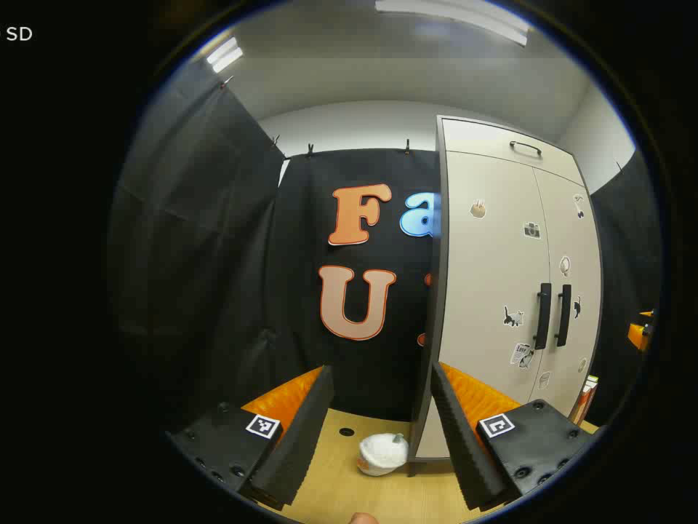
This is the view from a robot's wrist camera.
When the cabinet seen at (496, 292) and the spot at pixel (307, 239) are compared by camera distance, the farther is the spot at pixel (307, 239).
Between the spot at pixel (544, 295) and the spot at pixel (426, 154), the one closer to the camera is the spot at pixel (544, 295).
Measured point to point, the cabinet seen at (496, 292) and the spot at pixel (307, 239) are 108 centimetres apart.
The depth at the spot at pixel (449, 330) is 41 centimetres.
Between the spot at pixel (272, 314) and the spot at pixel (484, 301), the lens is nearest to the spot at pixel (484, 301).
